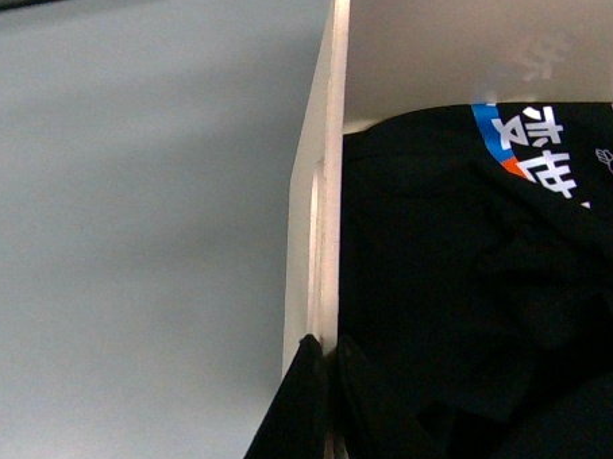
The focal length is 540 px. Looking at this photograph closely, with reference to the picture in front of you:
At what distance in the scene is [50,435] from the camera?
32.8cm

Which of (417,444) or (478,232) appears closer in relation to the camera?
(417,444)

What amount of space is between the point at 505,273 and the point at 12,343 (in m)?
0.306

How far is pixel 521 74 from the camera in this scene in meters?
0.285

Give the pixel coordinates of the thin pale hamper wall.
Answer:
[486,16]

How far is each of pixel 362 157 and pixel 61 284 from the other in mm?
212

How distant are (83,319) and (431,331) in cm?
22.0

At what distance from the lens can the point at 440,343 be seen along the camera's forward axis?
0.900ft

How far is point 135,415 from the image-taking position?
33.4 centimetres

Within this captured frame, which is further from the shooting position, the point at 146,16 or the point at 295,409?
the point at 146,16

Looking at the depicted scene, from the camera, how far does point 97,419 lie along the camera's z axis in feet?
1.088

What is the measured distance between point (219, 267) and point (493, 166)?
0.178 meters

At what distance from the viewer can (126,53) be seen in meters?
0.377

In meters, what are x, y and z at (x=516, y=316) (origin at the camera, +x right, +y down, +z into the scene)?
(0.108, 0.045, 0.284)

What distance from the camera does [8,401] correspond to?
32.9 cm

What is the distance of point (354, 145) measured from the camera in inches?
12.49

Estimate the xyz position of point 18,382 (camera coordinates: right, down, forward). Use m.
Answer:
(-0.187, 0.099, 0.332)

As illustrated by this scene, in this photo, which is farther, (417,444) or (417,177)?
(417,177)
